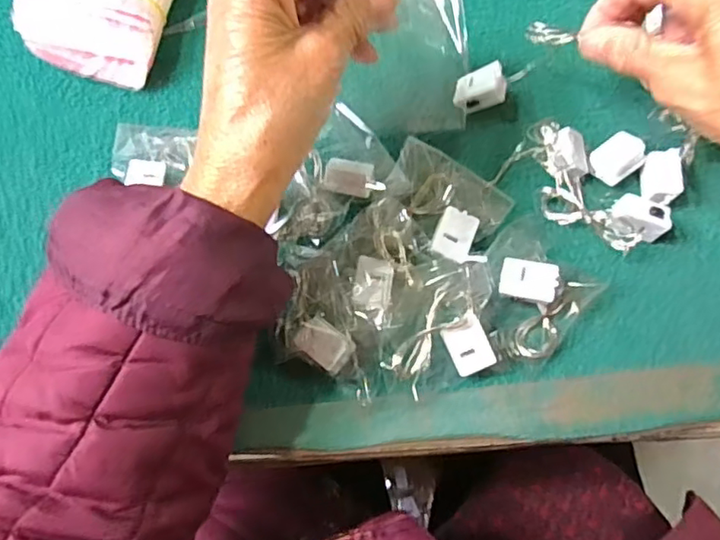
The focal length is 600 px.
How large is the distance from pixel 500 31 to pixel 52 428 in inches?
12.87

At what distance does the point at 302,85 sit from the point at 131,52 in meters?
0.157

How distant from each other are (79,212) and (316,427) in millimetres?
153

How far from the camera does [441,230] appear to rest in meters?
0.322

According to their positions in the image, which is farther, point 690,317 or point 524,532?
point 524,532

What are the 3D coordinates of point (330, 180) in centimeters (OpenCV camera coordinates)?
(-1.7, -4.8, 31.9)

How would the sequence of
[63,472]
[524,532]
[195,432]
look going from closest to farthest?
[63,472] < [195,432] < [524,532]

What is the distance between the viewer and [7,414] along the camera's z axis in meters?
0.226

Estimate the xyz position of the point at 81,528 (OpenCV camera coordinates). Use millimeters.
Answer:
(-108, 99, 221)

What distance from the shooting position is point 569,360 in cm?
32.0

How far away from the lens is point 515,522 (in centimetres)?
43.3

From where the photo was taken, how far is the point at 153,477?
0.760 ft

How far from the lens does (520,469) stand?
460 millimetres

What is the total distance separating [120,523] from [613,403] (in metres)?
0.242

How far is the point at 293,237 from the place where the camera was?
31.1 cm

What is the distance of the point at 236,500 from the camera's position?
0.408 m

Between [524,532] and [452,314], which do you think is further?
[524,532]

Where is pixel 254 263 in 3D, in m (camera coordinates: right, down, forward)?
(-0.043, -0.002, 0.234)

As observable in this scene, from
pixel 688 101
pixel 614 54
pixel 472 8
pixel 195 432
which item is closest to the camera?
pixel 195 432

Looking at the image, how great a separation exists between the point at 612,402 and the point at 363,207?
0.532ft

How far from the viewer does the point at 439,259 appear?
316 mm

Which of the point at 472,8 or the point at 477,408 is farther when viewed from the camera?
the point at 472,8

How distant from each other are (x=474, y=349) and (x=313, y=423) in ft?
0.291
